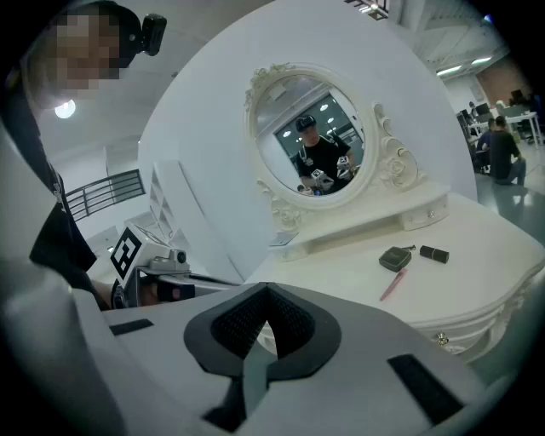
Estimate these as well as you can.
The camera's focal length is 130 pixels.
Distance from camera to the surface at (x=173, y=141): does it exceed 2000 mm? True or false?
False
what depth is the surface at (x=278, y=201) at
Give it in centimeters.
63.0
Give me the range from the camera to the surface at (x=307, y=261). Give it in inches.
19.9
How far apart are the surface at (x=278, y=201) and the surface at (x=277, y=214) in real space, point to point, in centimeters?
6.9
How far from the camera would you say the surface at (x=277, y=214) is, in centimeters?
65.9
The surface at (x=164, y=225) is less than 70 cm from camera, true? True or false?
False
